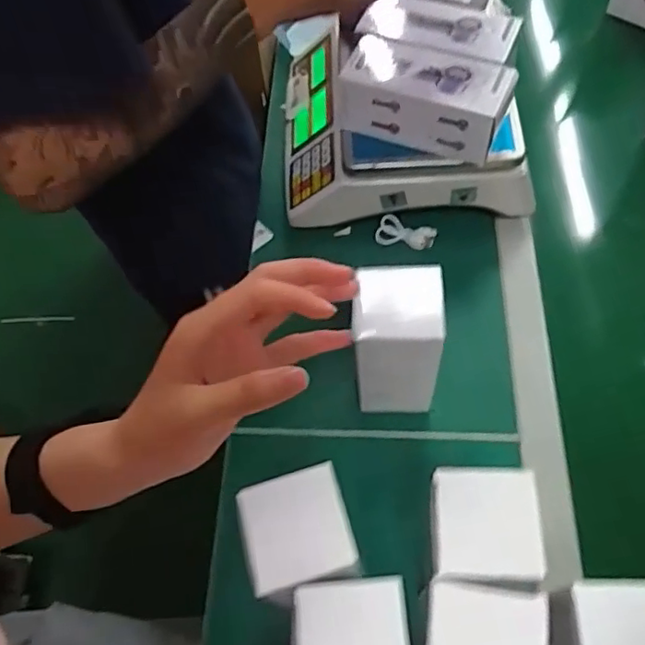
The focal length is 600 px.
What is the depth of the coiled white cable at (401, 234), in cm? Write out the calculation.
Opposite edges: (377, 227), (432, 245)
Real size ≈ 7.2 cm
Size in the image = √((432 − 377)² + (245 − 227)²) = 58 px
Depth = focal length × real size ÷ size in the image = 600 × 7.2 ÷ 58 = 74.5 cm
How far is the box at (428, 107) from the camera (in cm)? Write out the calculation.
Opposite edges: (338, 75), (501, 119)
Real size ≈ 17.7 cm
Size in the image = √((501 − 338)² + (119 − 75)²) = 169 px
Depth = focal length × real size ÷ size in the image = 600 × 17.7 ÷ 169 = 62.8 cm
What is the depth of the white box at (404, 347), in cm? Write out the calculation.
Opposite edges: (398, 266), (398, 413)
Real size ≈ 13.9 cm
Size in the image = 413 − 266 = 147 px
Depth = focal length × real size ÷ size in the image = 600 × 13.9 ÷ 147 = 56.7 cm
